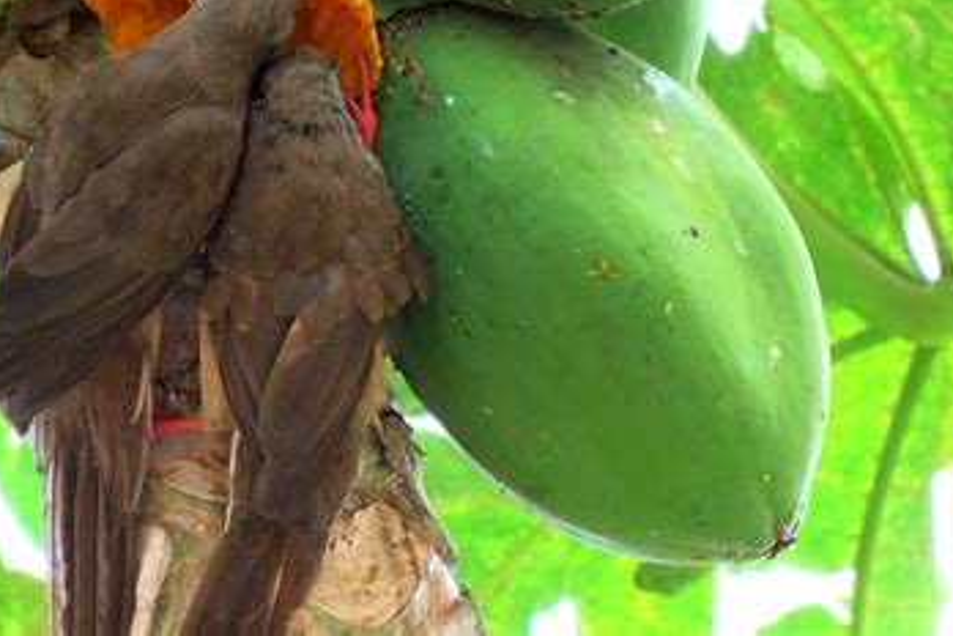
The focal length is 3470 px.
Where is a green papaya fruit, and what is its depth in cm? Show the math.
Position in the image: (603, 289)
Opposite edges: (439, 15), (757, 552)
Size in pixels = √((757 - 439)² + (552 - 15)²) = 624 px
Physical size ≈ 16.0 cm
Depth = focal length × physical size / size in pixels = 3470 × 16.0 / 624 = 89.0 cm
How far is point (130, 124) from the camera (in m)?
0.88
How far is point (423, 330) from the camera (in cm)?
89.8
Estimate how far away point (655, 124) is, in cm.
91.7
